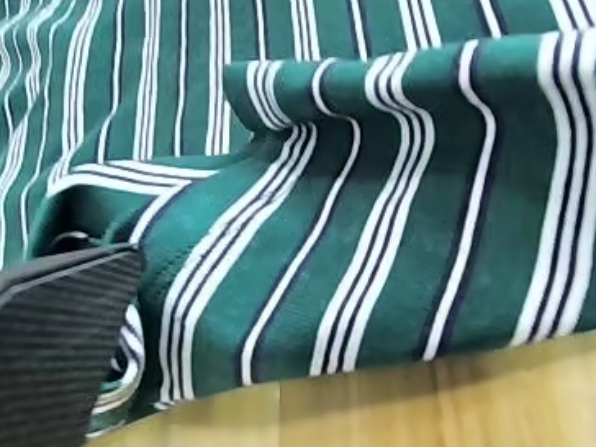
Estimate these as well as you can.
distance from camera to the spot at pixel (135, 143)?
184 millimeters

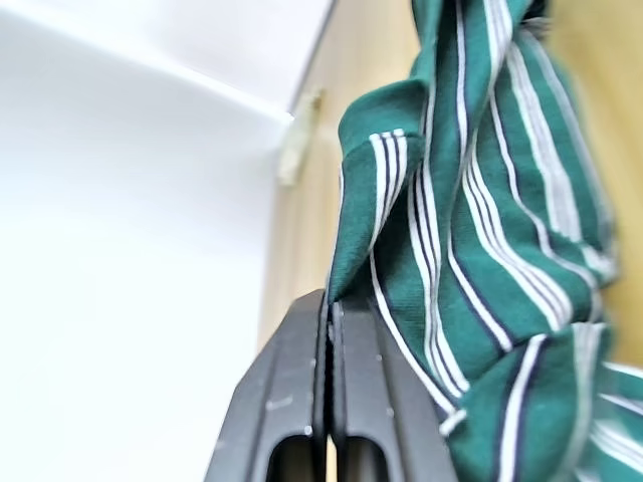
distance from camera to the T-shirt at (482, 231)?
139 millimeters

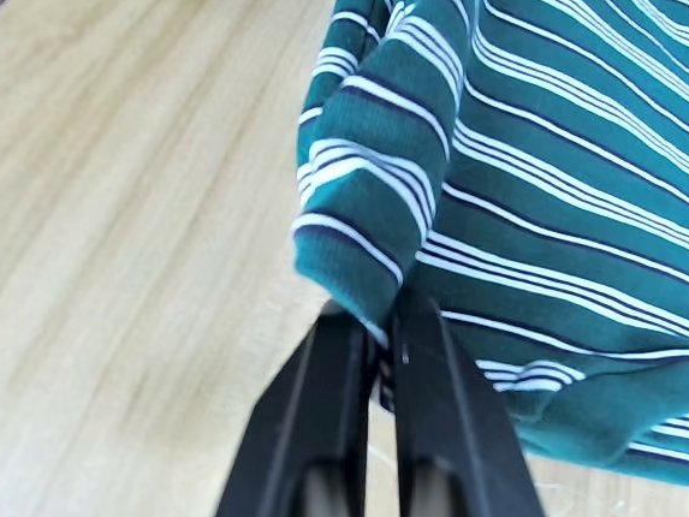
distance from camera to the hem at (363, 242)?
76 millimeters

